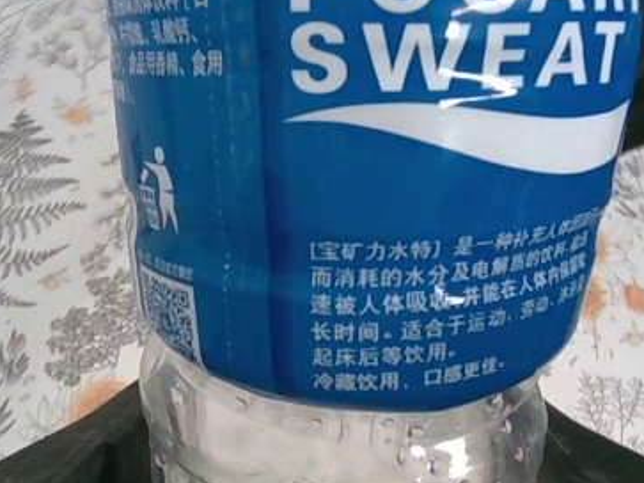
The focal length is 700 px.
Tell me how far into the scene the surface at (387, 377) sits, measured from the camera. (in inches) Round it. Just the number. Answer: 3
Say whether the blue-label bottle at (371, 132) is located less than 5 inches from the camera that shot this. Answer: yes
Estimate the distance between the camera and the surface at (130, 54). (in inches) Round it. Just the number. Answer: 3
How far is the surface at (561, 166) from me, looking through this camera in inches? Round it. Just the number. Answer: 3
